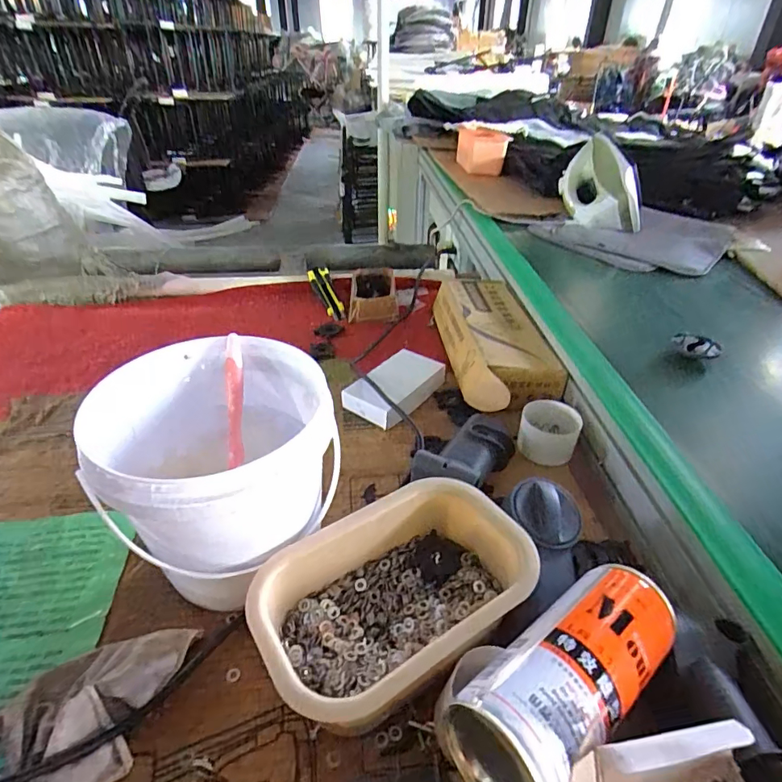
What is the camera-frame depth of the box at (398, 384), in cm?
63.9
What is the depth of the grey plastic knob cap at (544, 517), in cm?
41.3
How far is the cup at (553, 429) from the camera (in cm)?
56.1
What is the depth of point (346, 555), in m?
0.328
